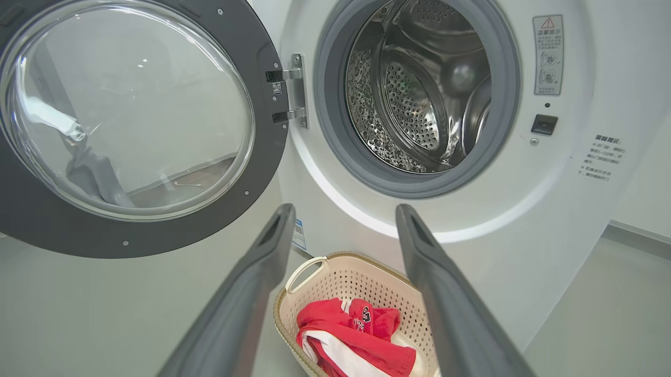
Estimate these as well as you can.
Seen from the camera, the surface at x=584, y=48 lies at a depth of 22 centimetres.
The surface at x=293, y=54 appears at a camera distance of 44 centimetres.
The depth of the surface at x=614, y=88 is 21 centimetres.
